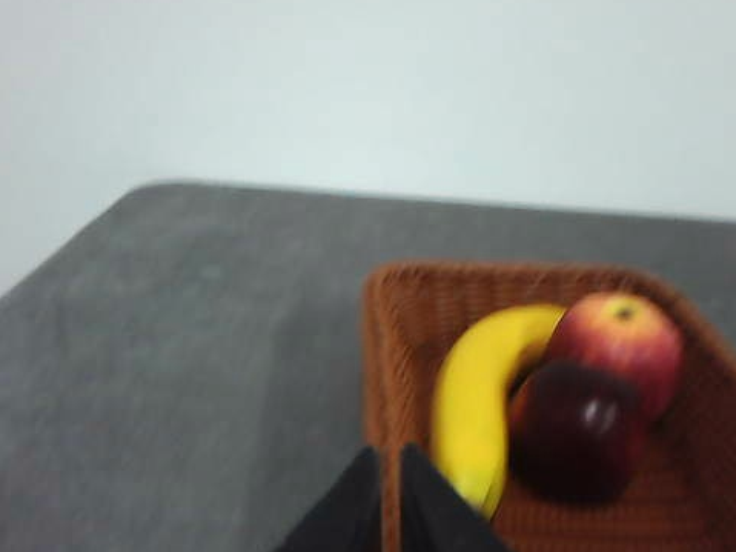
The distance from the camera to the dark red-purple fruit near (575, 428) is 30.6 cm.
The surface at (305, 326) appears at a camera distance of 48.5 cm.
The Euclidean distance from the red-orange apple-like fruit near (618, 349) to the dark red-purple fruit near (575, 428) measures 5.8 cm.
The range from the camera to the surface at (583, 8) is 63.8 cm.
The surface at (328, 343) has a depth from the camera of 46.6 cm.
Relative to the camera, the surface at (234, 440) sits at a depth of 37.2 cm.
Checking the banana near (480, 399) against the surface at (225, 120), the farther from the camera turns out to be the surface at (225, 120).
